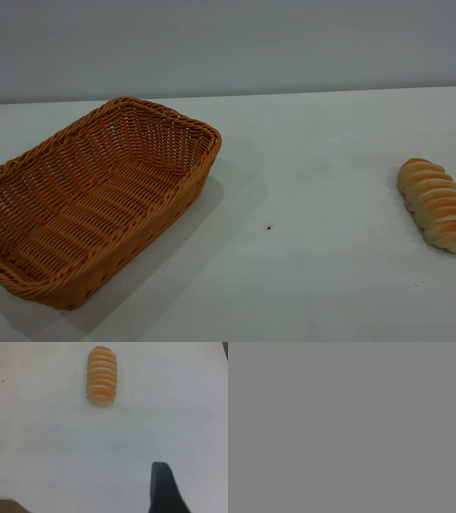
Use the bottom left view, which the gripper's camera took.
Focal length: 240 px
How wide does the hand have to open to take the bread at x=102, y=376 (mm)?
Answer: around 65 millimetres
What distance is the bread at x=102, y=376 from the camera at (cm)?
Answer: around 48.9 centimetres
